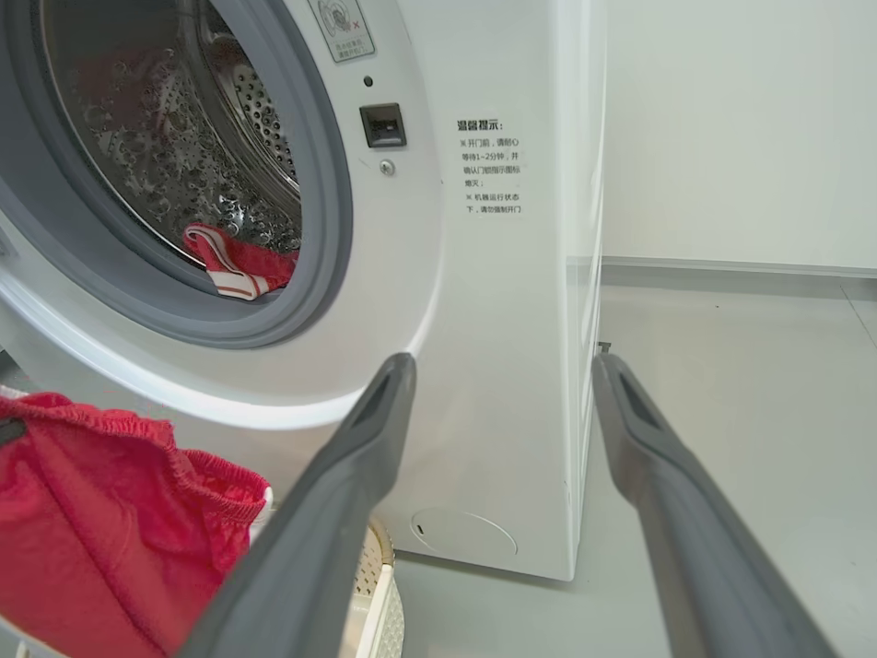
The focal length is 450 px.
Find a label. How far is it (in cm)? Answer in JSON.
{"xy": [488, 135], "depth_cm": 21.2}
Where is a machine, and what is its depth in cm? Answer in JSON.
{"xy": [365, 129], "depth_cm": 23.9}
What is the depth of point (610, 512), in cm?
55.6
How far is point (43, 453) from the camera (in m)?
0.240
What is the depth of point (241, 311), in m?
0.369
